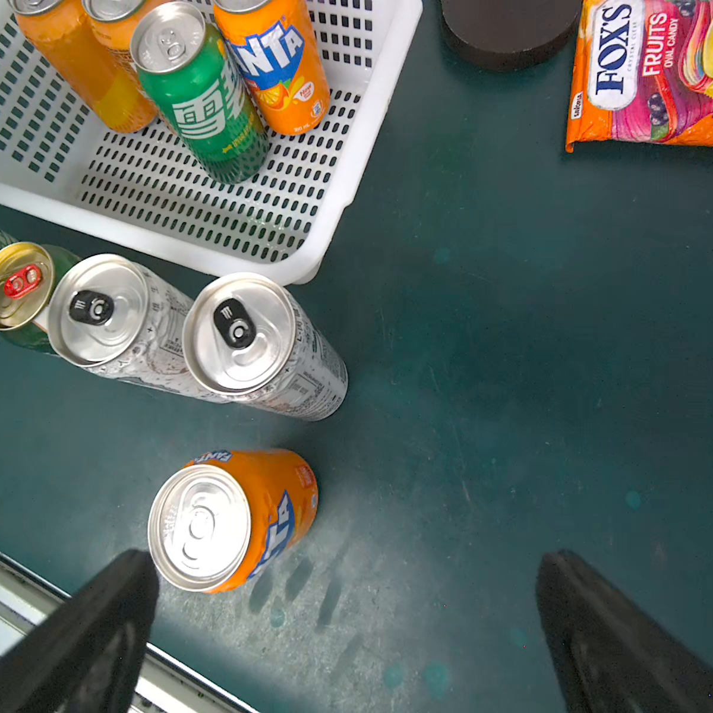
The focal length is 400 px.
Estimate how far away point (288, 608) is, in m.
0.289
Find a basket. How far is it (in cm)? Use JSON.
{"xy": [126, 189], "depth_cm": 39.5}
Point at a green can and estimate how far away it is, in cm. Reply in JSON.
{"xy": [186, 68], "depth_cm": 26.4}
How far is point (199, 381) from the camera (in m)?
0.180
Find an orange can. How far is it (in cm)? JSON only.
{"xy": [237, 503], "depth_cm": 19.5}
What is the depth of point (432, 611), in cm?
27.6
